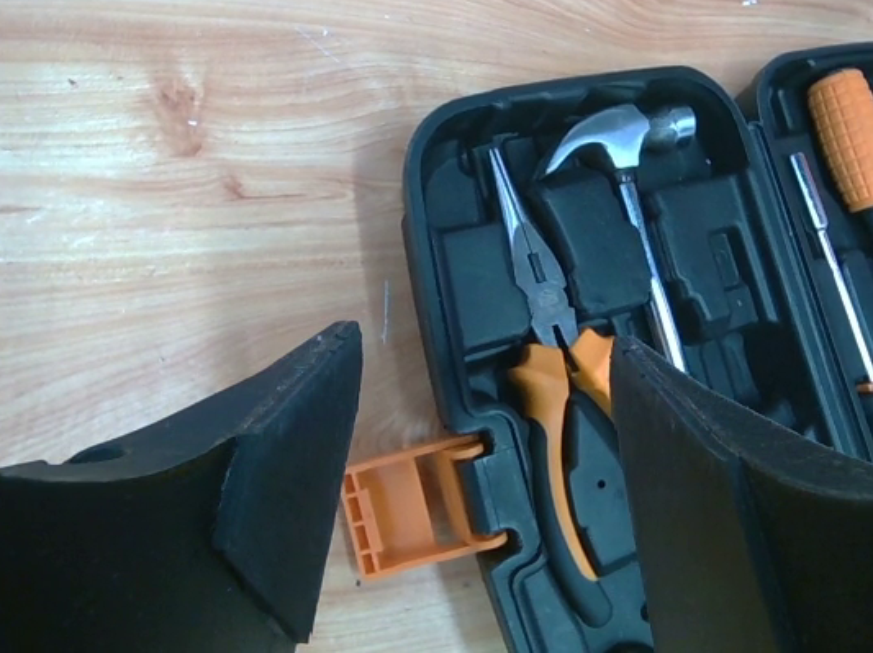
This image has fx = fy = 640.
Relative position in the image: is the orange latch seen at [395, 496] right or left of the orange-handled pliers seen at [562, 359]?
(A) left
(B) right
Answer: (A) left
The orange-handled pliers seen at [562, 359] doesn't move. Which direction in the frame, up or down, does the big screwdriver seen at [845, 113] have to travel to reach it?
(A) up
(B) down
Answer: (B) down
Direction check: does moving the big screwdriver seen at [845, 113] to the orange-handled pliers seen at [562, 359] mean going left or right in the image?
(A) left
(B) right
Answer: (A) left
Tell me: which way should the gripper move sideways to avoid the case seen at [765, 334], left or right?
(A) right
(B) left
Answer: (B) left
relative to the orange-handled pliers seen at [562, 359], is the orange latch seen at [395, 496] down or up in the photo
(A) up
(B) down
Answer: (B) down
Will moving the gripper forward by 17 mm undershoot the orange-handled pliers seen at [562, 359] at the fingertips?
(A) Yes
(B) No
Answer: (A) Yes
